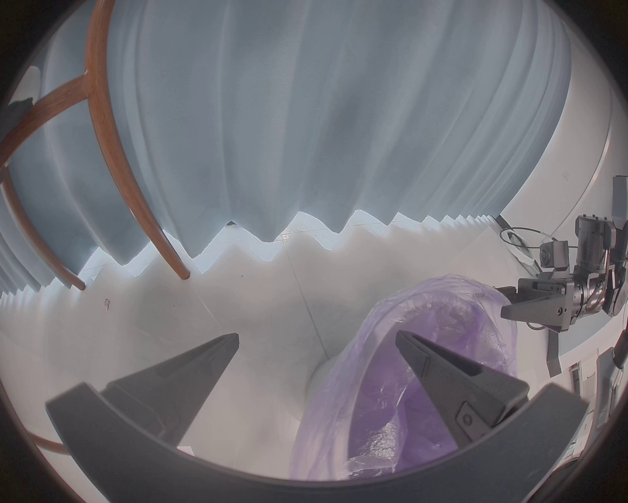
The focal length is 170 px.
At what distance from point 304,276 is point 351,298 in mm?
128

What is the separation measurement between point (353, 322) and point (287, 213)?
29.8cm

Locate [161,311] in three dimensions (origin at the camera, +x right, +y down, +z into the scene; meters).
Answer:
(-0.322, 0.124, 0.272)

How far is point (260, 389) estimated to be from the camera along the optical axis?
24.2cm

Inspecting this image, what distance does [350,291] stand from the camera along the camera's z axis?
412mm

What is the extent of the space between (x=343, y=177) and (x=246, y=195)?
0.22 m

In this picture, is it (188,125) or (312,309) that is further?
(312,309)

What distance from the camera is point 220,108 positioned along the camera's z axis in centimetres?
20.8

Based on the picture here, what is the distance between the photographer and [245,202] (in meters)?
0.34

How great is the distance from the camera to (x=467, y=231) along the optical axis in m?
0.79

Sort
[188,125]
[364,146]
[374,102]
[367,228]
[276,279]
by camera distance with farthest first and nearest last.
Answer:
[367,228] > [276,279] > [364,146] > [374,102] > [188,125]

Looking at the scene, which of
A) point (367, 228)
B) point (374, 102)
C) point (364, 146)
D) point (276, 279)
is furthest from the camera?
point (367, 228)

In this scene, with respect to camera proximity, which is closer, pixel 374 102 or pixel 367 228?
pixel 374 102

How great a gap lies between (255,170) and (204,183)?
4.04 inches

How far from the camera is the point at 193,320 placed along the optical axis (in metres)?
0.28

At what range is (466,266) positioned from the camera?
23.48 inches

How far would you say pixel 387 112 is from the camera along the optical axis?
0.833ft

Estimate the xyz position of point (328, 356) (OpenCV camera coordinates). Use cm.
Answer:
(3.1, 20.7, 30.5)

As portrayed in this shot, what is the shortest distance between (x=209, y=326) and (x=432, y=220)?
1.01 m

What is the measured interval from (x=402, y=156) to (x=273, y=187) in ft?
1.27

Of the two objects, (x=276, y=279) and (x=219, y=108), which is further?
(x=276, y=279)

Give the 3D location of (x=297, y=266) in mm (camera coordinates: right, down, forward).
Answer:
(-39, 36, 425)

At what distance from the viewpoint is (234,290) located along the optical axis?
347 millimetres
